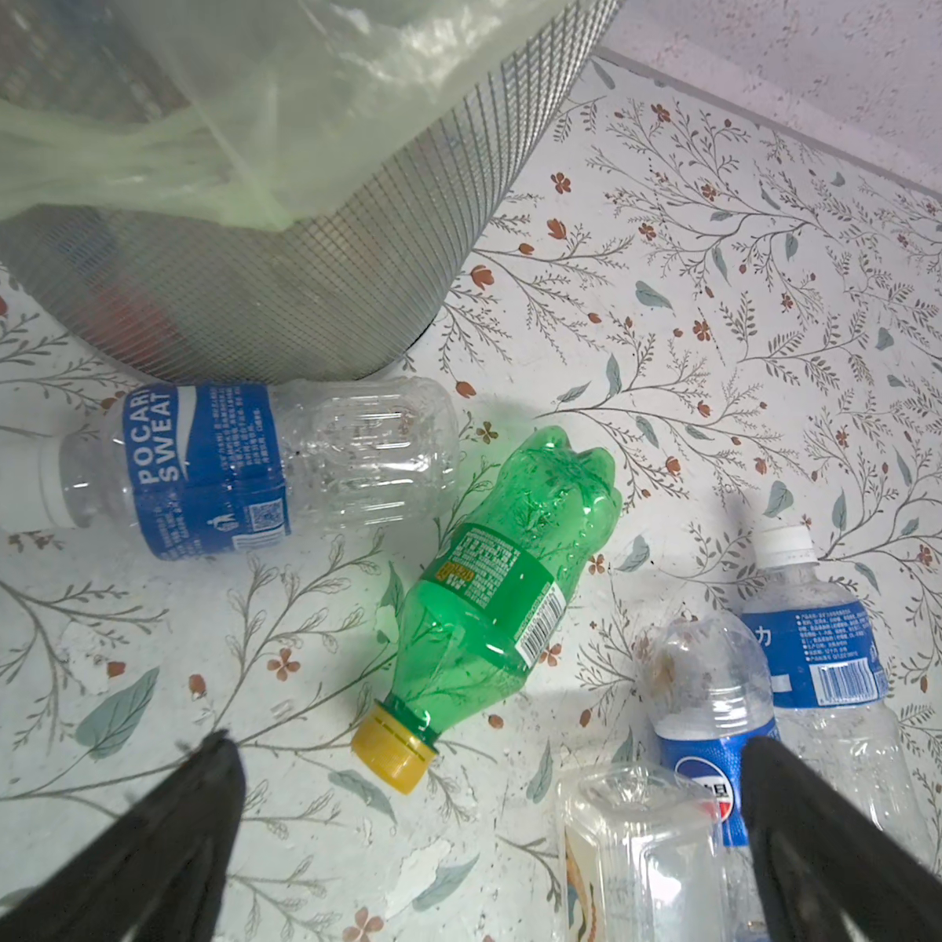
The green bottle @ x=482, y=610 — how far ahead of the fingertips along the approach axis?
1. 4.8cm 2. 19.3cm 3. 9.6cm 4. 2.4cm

3.

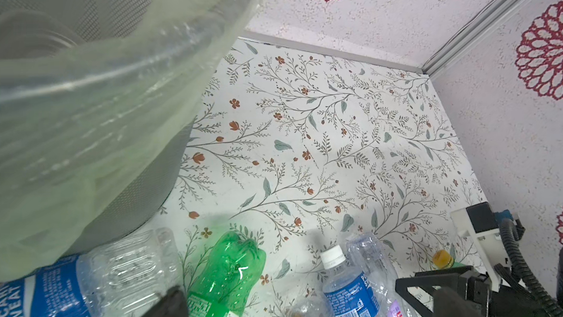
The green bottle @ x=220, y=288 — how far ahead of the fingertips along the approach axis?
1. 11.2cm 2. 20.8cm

1.

